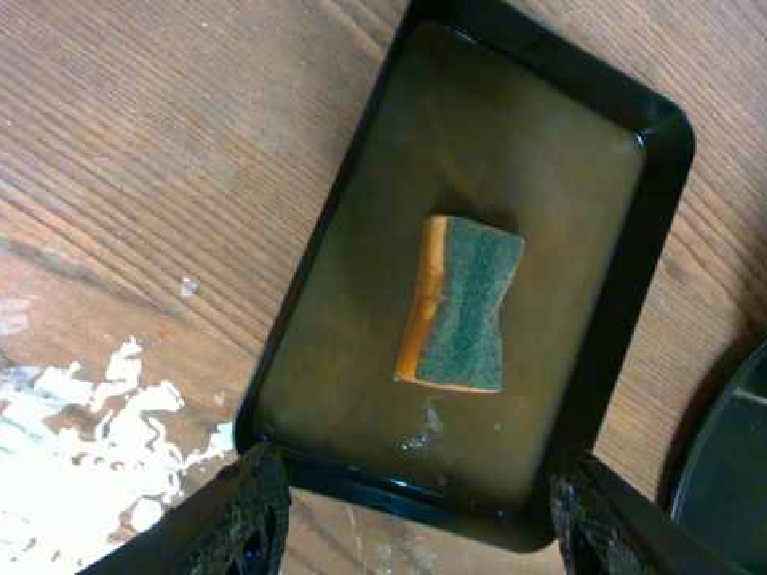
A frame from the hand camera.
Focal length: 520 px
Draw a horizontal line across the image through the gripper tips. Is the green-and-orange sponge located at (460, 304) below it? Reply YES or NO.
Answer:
NO.
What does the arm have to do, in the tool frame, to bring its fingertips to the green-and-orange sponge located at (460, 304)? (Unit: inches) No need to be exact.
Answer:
It's 1 inch to the right, 2 inches down and 7 inches forward in the gripper's frame.
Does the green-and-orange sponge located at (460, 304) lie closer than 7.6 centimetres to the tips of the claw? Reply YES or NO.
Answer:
NO
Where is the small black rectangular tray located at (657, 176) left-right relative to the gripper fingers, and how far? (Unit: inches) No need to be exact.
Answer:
I'd say 6 inches to the right.
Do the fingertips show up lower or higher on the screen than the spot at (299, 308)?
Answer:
In the 2D image, the fingertips appear lower than the spot at (299, 308).
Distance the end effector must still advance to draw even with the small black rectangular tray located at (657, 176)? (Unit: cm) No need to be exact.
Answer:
25 centimetres forward.
